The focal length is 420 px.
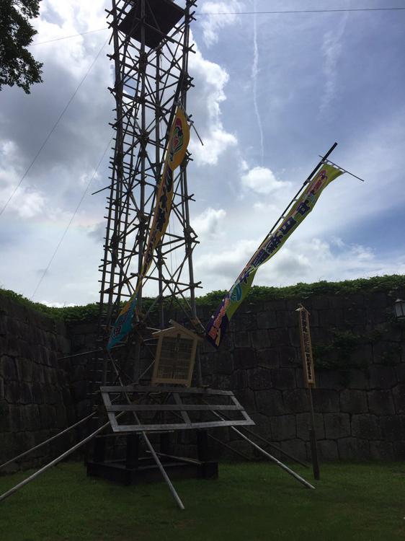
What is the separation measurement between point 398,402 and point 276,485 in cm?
484

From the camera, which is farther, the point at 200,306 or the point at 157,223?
the point at 200,306

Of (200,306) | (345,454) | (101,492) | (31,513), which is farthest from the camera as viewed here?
(200,306)

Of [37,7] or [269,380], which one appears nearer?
[37,7]

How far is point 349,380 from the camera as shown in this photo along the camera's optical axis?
433 inches

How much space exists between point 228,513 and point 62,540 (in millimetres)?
2167

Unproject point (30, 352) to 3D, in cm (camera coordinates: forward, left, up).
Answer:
(1053, 430, -205)

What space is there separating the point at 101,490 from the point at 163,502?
4.17 feet

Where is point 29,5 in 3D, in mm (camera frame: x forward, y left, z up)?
(8500, 3488, 5352)

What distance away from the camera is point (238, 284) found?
7750mm

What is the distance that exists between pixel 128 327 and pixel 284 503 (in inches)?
152

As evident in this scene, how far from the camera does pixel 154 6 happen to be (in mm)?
11352

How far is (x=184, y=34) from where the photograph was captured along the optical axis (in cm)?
1109

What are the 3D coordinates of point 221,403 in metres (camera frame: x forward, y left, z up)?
(11.16, -0.51, -3.53)

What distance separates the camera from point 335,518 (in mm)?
5449

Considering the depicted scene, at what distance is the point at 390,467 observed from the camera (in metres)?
9.54

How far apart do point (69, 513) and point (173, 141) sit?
6.29 meters

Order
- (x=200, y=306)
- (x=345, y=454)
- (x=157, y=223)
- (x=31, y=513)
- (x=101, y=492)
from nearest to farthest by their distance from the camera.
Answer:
(x=31, y=513) → (x=101, y=492) → (x=157, y=223) → (x=345, y=454) → (x=200, y=306)

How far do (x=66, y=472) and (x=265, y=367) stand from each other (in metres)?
5.51

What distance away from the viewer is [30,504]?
604 centimetres

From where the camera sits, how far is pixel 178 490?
6.87m

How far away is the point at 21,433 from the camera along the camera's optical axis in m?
9.35

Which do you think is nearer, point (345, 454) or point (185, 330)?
point (185, 330)
